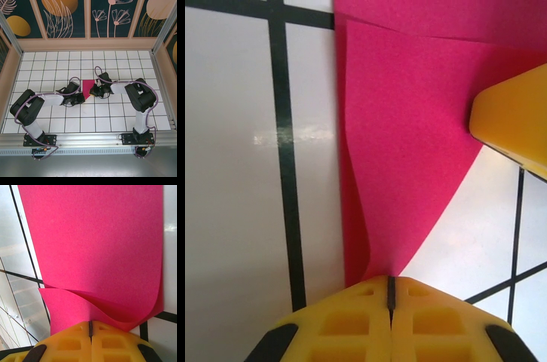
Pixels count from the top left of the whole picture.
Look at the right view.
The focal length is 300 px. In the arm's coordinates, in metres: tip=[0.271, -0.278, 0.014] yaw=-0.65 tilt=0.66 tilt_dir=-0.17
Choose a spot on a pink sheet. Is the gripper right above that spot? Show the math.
Pink sheet: at (407, 143)
Going straight down, the gripper lands at: (381, 283)
Offset right in the image ≈ 0.009 m
Offset up in the image ≈ 0.046 m
Image right, in the arm's axes = (cos(yaw), sin(yaw)) = (cos(-0.65), sin(-0.65)) = (0.796, -0.605)
Image up, in the arm's axes = (-sin(yaw), cos(yaw)) = (0.605, 0.796)
Move = offset right × image right + offset up × image up = 0.009 × (0.796, -0.605) + 0.046 × (0.605, 0.796) = (0.035, 0.031) m
Goal = tip + move = (0.271, -0.278) + (0.035, 0.031) = (0.306, -0.247) m
Length of the move = √(0.035² + 0.031²) = 0.047 m
Lined up (within 0.02 m)? 0.047 ≥ 0.02, so no
